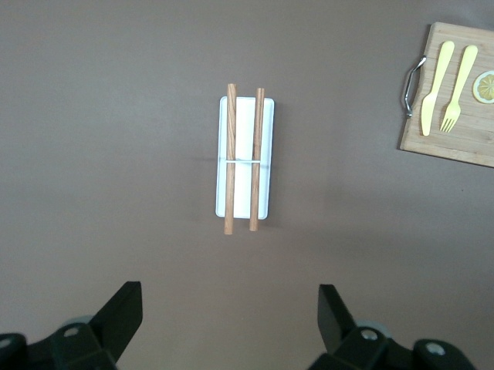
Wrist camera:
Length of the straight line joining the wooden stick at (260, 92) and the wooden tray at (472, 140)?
around 426 millimeters
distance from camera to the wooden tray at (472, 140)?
around 574 millimeters
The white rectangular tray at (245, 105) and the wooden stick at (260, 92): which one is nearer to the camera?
the wooden stick
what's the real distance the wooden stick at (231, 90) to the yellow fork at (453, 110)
around 426 millimeters
